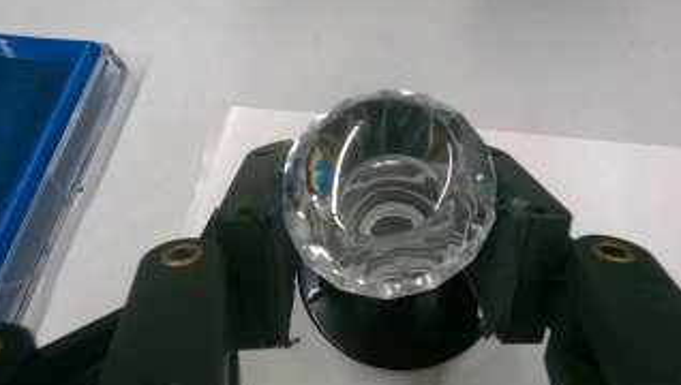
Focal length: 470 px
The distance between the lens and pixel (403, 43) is 16.3 cm.
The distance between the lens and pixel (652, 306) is 5.8 cm.
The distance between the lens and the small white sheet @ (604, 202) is 13.0 cm.
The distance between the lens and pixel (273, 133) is 15.6 cm.
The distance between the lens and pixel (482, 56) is 15.6 cm.
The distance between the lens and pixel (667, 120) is 13.7 cm.
